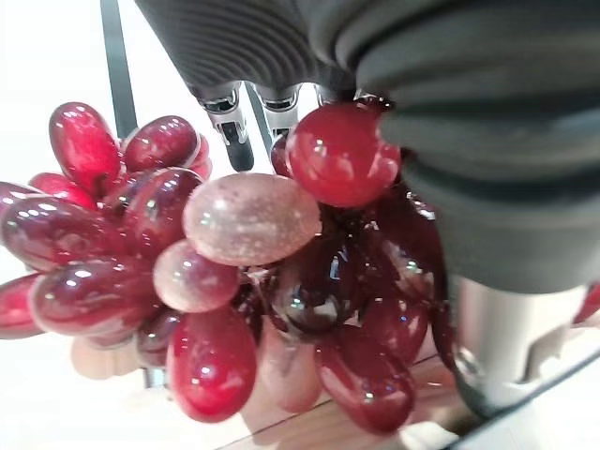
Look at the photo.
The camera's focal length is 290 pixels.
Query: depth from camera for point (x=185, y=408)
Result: 8.4 cm.
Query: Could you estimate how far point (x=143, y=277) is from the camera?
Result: 9.4 cm.
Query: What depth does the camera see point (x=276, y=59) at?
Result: 7.4 cm.
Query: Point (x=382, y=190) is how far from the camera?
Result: 8.2 cm.
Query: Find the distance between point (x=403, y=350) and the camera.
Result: 9.6 cm.
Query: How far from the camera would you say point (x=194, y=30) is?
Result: 6.6 cm.
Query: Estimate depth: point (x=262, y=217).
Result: 7.7 cm.
